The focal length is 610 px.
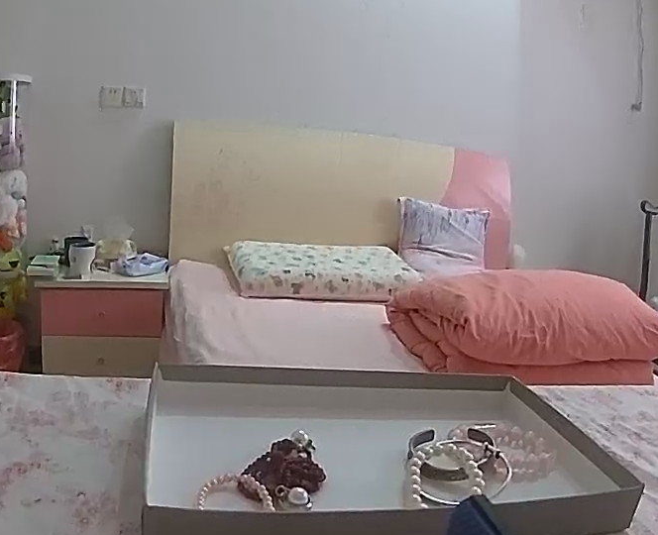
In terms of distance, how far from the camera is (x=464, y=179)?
102.21 inches

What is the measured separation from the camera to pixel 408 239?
2.458 m

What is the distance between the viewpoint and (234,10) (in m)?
2.252

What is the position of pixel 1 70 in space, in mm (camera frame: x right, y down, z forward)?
(-1209, -798, 2015)

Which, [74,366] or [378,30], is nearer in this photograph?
[74,366]

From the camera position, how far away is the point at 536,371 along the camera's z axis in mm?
1388

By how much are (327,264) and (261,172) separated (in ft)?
1.567

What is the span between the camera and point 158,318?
6.603 ft

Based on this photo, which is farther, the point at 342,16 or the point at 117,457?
the point at 342,16

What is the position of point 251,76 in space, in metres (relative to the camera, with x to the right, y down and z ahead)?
(-0.282, -0.758, 2.323)

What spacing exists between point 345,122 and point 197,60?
641mm

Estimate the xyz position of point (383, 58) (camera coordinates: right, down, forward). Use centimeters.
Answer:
(25.8, -87.6, 247.0)

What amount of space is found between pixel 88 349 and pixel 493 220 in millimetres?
1771

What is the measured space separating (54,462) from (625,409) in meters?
0.554

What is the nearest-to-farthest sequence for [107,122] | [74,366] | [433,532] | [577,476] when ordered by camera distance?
[433,532], [577,476], [74,366], [107,122]

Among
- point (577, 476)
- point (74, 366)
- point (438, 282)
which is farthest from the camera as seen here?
point (74, 366)

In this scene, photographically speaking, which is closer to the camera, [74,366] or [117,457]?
[117,457]

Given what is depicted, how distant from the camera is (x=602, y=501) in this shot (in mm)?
340

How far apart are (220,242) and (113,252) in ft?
1.364

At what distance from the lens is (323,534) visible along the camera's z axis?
0.294m

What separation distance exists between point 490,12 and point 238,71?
1.210 m

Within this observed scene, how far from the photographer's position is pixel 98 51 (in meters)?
2.125

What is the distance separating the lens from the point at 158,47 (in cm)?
219.2
